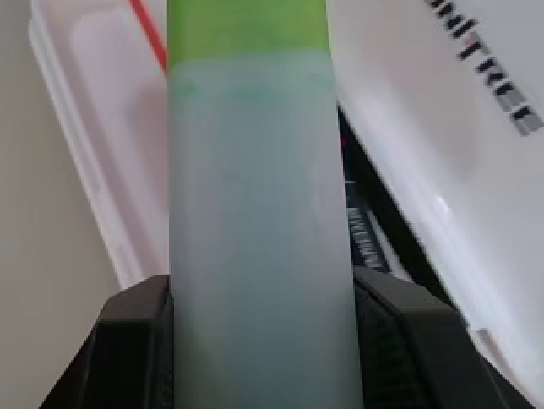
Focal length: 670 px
What's the distance to the spot at (147, 124) from the camera position? Measure in cm. Roughly is fine. Digits only.

21

For the spot at (519, 66) and the spot at (279, 176), whose distance to the camera is larger?

spot at (519, 66)

The spot at (468, 27) vs the spot at (298, 296), which is nearer the lens?

spot at (298, 296)

